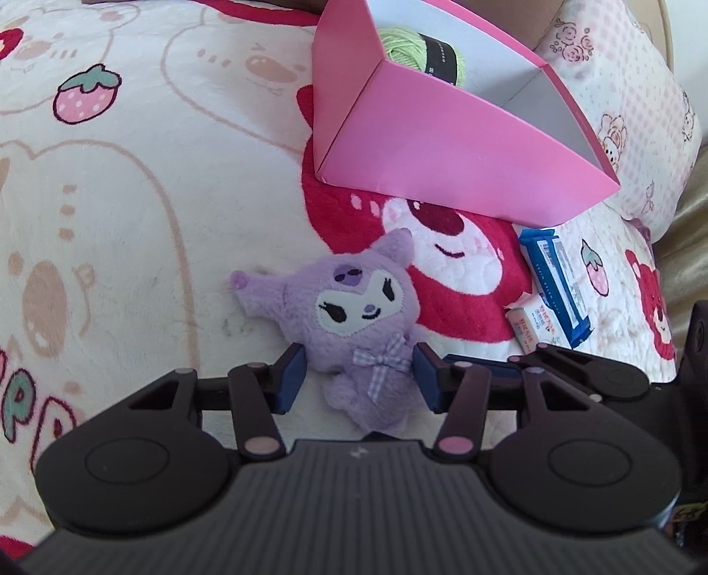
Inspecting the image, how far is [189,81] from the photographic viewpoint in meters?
0.207

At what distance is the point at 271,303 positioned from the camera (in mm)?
155

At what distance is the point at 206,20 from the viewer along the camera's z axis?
241 millimetres

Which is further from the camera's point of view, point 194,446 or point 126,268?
point 126,268

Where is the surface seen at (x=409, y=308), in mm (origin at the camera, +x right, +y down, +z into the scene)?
(27, 19, 170)

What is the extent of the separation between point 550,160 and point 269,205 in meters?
0.204

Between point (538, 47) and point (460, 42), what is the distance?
19.1 centimetres

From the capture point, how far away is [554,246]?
294 mm

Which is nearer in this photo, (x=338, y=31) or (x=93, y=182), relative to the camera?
(x=93, y=182)

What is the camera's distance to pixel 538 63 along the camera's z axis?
12.28 inches

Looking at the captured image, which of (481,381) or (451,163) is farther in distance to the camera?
(451,163)

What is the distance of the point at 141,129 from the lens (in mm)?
174

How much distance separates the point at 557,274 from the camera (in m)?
0.279

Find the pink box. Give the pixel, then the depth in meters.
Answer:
[443,146], 0.194 meters

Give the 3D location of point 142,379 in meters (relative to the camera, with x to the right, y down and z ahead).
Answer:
(-0.099, 0.049, 0.123)

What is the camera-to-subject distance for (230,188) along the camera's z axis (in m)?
0.188

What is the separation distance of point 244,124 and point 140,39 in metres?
0.167

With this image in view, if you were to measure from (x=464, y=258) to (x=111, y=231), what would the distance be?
24.3cm

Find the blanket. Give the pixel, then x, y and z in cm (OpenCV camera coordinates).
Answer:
(133,221), at (-12.4, -2.8, 15.1)
